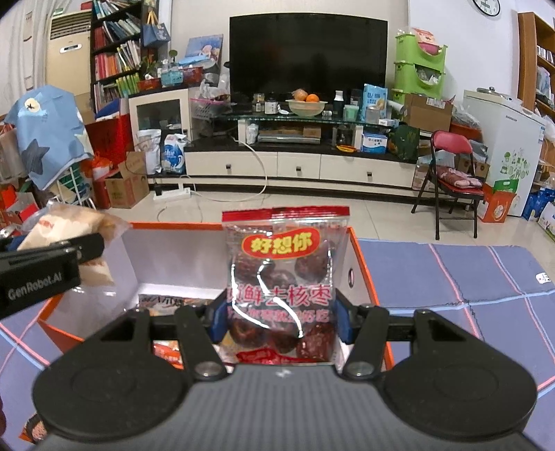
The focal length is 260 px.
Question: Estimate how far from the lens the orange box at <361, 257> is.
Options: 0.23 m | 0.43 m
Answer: 0.23 m

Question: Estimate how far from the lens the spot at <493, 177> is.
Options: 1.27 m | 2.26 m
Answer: 1.27 m

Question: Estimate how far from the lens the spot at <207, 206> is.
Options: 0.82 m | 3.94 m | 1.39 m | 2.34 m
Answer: 1.39 m

